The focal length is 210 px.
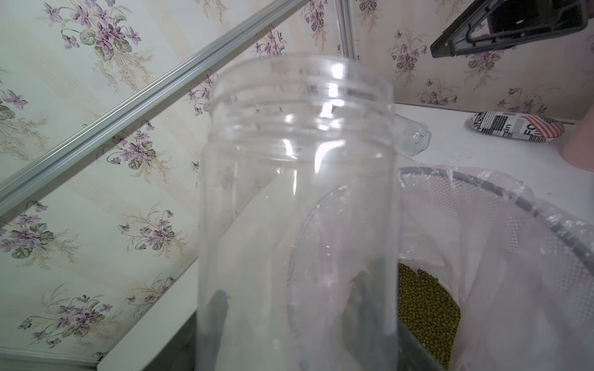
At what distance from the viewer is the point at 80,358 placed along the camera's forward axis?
49.2cm

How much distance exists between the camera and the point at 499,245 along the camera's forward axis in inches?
7.76

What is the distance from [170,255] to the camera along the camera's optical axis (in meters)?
0.578

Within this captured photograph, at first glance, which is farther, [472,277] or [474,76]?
[474,76]

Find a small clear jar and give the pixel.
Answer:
(412, 138)

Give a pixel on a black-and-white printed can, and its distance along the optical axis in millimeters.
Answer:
(514, 125), 507 millimeters

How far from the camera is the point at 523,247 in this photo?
0.177 meters

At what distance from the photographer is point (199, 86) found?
0.516m

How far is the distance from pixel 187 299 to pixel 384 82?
0.925 metres

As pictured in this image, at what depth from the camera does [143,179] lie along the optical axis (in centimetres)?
48.4

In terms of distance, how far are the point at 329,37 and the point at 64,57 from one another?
2.344 ft

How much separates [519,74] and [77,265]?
116.8 centimetres

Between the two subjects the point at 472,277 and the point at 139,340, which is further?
the point at 139,340

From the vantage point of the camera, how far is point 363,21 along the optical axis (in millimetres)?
735

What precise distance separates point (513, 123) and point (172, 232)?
2.971 feet

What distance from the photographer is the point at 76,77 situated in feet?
1.215

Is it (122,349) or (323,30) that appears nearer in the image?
(122,349)

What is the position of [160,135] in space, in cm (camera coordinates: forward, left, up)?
(48.7, 31.0, 10.4)

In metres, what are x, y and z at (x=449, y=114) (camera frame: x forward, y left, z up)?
(0.635, -0.476, 0.196)
